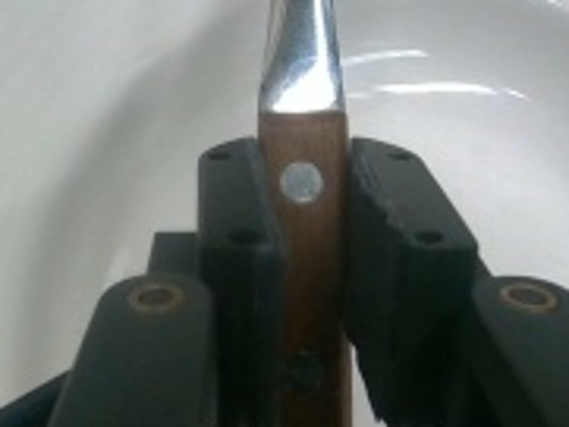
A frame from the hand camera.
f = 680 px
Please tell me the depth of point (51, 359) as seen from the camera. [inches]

Its depth is about 4.9 inches.

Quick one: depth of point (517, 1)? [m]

It's about 0.146 meters away.

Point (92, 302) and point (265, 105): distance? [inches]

Best guess: 2.2 inches.

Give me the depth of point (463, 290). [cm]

Depth: 8.4 centimeters.

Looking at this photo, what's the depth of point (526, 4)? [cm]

14.6 centimeters from the camera.

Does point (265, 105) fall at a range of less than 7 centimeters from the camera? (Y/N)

N

